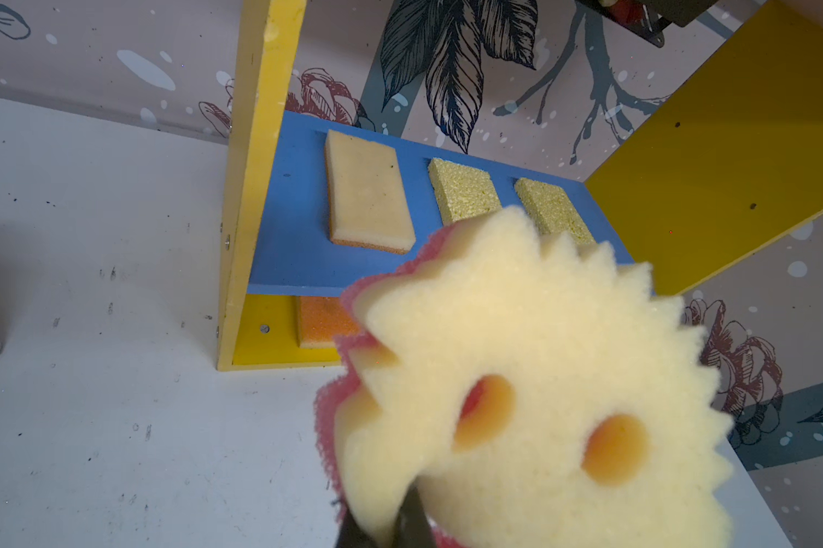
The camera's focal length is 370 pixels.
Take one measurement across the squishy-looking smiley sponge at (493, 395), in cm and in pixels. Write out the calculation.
True span ≈ 9.9 cm
Edges: (350, 339), (719, 483)
Apparent span = sqrt((719 - 350)^2 + (483 - 339)^2) = 396 px
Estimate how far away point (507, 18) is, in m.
0.513
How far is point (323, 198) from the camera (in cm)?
32.8
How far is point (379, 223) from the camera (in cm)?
31.1
